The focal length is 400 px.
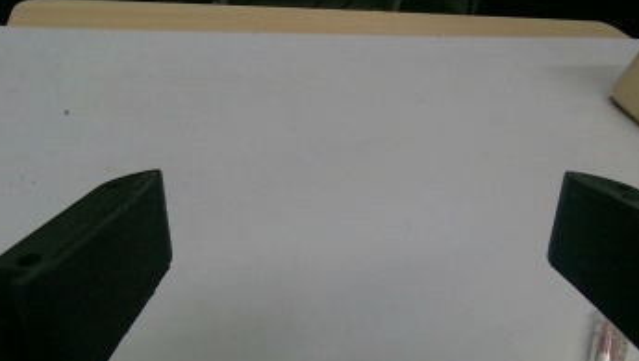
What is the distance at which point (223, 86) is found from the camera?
1.002 ft

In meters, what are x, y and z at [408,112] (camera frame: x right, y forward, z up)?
(0.072, 0.324, 0.056)

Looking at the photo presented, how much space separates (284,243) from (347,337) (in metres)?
0.060

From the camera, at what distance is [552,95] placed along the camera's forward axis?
38.5 centimetres

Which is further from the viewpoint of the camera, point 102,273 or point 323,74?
point 323,74

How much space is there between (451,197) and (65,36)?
0.310m

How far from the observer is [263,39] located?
36.2 centimetres

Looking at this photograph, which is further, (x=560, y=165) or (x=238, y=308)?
(x=560, y=165)

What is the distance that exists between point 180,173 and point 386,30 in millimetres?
330

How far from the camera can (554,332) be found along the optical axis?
0.209 metres

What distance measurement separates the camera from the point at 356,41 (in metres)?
0.389

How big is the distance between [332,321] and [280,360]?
0.100 feet

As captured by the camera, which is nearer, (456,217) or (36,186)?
(36,186)

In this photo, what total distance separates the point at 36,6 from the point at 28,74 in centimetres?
14.9

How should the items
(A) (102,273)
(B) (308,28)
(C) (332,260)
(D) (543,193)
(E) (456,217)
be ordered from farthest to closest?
(B) (308,28)
(D) (543,193)
(E) (456,217)
(C) (332,260)
(A) (102,273)

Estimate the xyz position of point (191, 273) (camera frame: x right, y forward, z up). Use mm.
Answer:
(-63, 200, -46)

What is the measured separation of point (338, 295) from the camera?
0.204 meters

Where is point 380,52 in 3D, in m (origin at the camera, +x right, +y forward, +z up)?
(0.059, 0.382, 0.122)

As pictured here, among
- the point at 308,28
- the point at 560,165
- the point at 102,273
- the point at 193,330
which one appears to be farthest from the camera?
the point at 308,28

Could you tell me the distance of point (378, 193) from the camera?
0.841 feet

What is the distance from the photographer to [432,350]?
0.191m

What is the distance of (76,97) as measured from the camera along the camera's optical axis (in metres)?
0.269

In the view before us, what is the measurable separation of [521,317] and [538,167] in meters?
0.139
